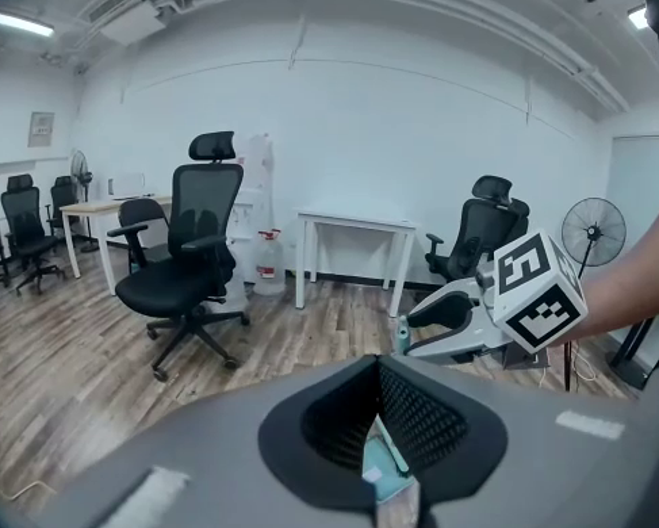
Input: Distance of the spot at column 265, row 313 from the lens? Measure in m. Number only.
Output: 1.50
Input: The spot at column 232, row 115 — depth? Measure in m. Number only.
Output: 1.65
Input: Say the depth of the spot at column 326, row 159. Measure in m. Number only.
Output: 1.68
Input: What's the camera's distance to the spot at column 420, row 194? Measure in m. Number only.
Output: 1.65
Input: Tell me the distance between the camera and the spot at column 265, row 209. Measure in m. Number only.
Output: 1.82
